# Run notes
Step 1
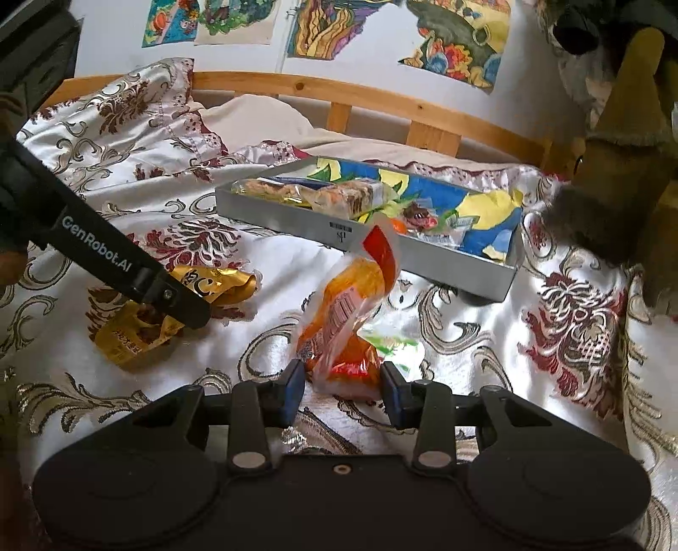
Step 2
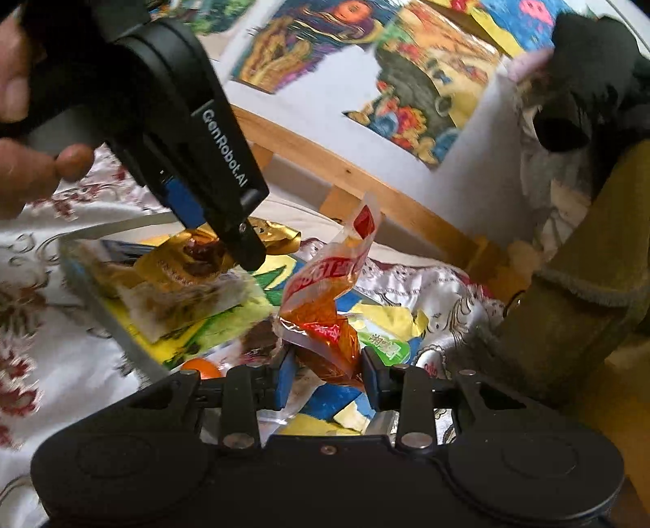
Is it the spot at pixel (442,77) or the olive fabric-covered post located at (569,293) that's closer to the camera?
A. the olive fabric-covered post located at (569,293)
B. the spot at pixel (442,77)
A. the olive fabric-covered post located at (569,293)
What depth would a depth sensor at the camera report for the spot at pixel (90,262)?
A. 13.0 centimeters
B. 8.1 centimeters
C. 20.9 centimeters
C. 20.9 centimeters
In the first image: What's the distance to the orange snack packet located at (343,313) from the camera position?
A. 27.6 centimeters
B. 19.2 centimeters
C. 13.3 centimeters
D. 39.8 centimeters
C. 13.3 centimeters
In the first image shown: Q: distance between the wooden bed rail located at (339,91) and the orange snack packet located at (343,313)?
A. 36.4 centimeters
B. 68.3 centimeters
B. 68.3 centimeters
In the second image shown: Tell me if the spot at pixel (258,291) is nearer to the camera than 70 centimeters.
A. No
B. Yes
B. Yes
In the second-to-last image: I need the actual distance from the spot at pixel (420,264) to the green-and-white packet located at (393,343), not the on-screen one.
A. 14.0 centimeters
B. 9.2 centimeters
B. 9.2 centimeters
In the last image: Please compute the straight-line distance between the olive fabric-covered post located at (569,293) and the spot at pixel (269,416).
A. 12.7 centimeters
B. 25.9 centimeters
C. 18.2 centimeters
B. 25.9 centimeters
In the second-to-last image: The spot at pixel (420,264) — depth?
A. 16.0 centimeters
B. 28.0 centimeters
B. 28.0 centimeters
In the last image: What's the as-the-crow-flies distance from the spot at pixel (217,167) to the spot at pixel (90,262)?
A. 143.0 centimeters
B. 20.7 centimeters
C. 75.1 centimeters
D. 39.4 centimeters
B. 20.7 centimeters
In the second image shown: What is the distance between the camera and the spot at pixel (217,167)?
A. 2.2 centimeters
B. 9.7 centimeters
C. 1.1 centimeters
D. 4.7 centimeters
B. 9.7 centimeters
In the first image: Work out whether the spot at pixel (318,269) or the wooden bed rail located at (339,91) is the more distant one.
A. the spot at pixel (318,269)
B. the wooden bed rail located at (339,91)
B. the wooden bed rail located at (339,91)
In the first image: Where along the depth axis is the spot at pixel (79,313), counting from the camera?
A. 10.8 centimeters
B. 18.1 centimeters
B. 18.1 centimeters
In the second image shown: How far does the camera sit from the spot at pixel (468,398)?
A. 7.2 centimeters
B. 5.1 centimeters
A. 7.2 centimeters
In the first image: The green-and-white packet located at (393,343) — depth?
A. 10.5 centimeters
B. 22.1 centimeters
B. 22.1 centimeters
